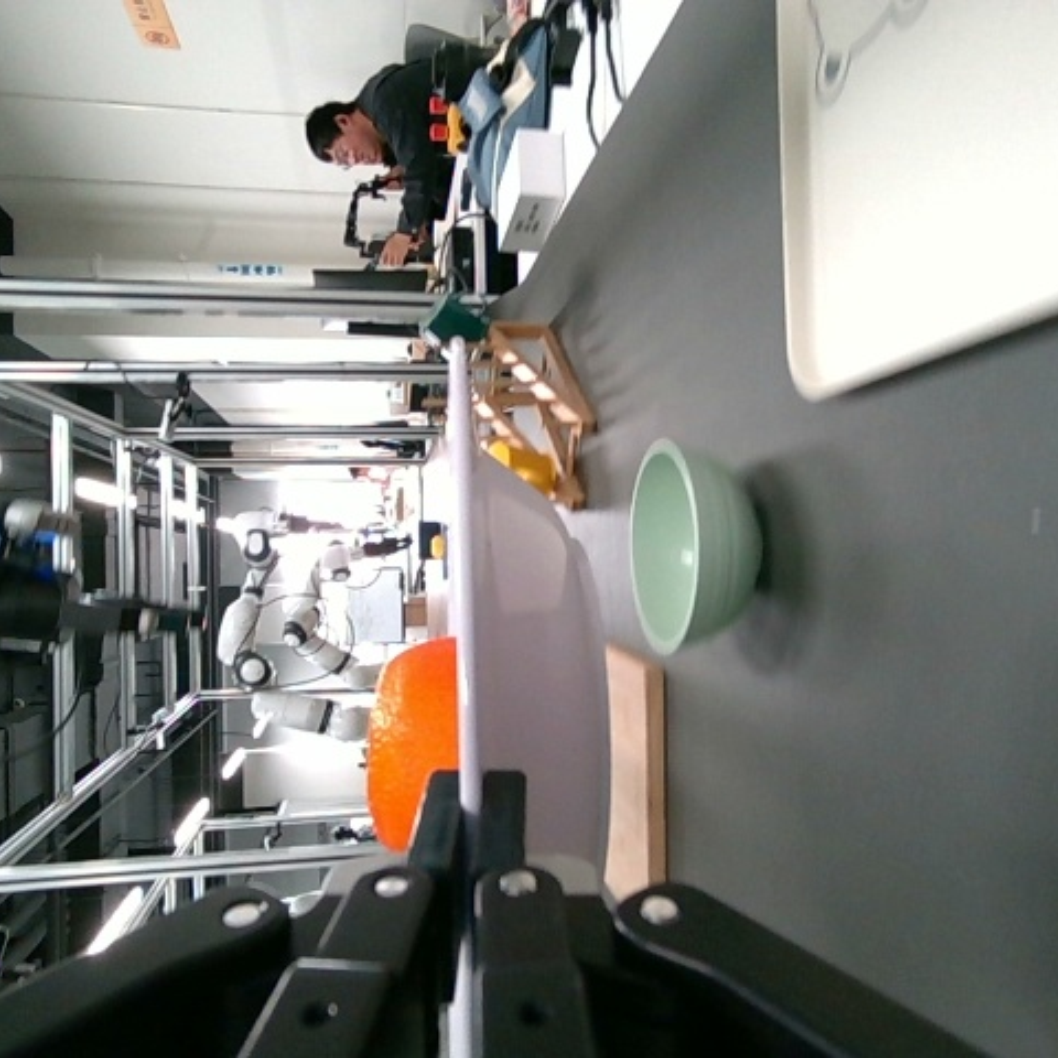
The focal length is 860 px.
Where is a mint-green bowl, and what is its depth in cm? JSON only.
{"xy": [713, 571], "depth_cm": 48.6}
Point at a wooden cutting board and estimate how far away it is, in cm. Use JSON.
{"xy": [633, 677], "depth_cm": 74.1}
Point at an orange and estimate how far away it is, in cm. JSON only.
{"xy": [413, 739], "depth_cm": 21.8}
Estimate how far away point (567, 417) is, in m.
0.96
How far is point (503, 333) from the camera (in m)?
1.18
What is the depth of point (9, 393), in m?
2.04
